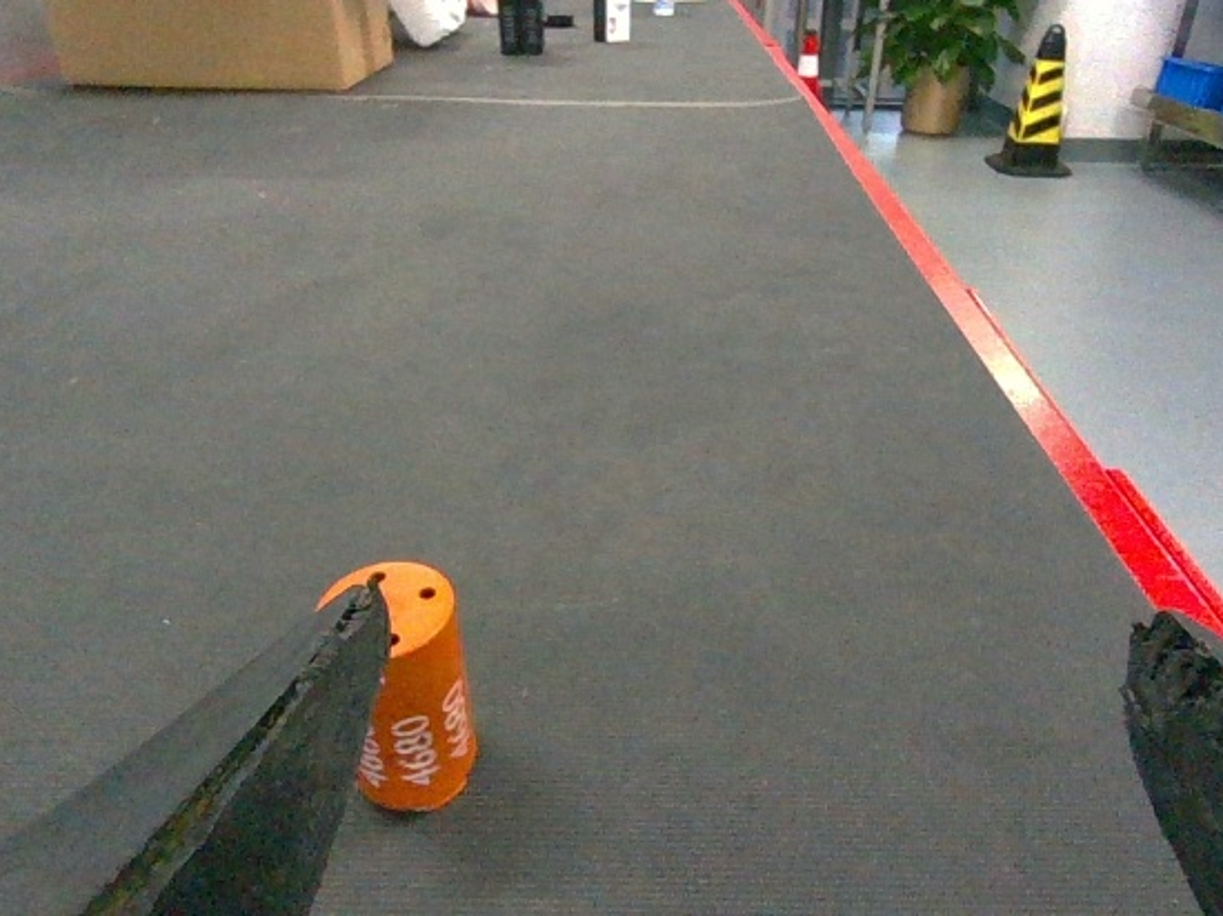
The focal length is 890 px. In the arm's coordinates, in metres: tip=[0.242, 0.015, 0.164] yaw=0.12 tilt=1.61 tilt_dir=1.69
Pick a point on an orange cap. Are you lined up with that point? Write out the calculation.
Orange cap: pixel (412, 692)
Where the gripper would land if it went straight down: below the image
Gap right in the image ~ -0.087 m
Gap up in the image ~ 0.125 m
Image right, in the arm's axes = (cos(yaw), sin(yaw)) = (cos(0.12), sin(0.12)) = (0.993, 0.120)
Image up, in the arm's axes = (-sin(yaw), cos(yaw)) = (-0.120, 0.993)
Move = gap right * image right + gap up * image up = -0.087 * (0.993, 0.120) + 0.125 * (-0.120, 0.993) = (-0.101, 0.114) m
New position = tip + move = (0.242, 0.015) + (-0.101, 0.114) = (0.141, 0.129) m
Length of the move = sqrt((-0.101)**2 + 0.114**2) = 0.152 m
Lined up (within 0.02 m)? 0.152 >= 0.02, so no
